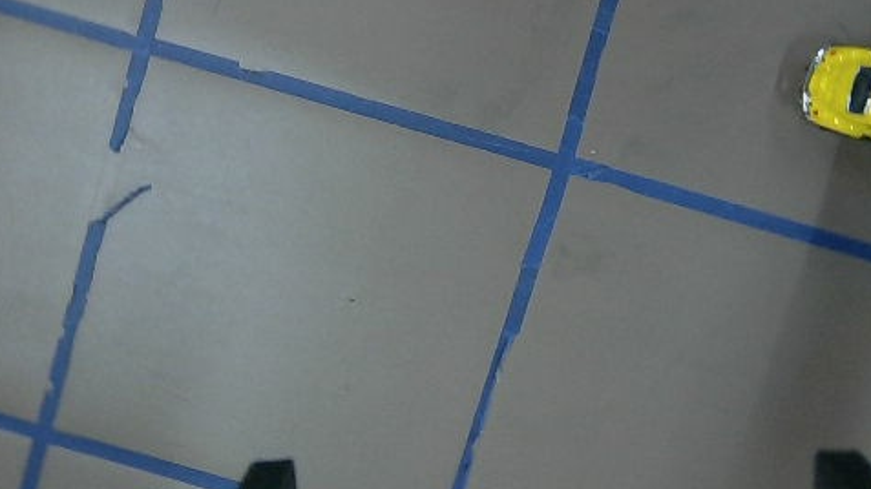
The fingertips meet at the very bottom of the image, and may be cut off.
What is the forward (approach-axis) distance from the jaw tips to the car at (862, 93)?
Estimated 0.297 m.

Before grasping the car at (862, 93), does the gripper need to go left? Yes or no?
No.

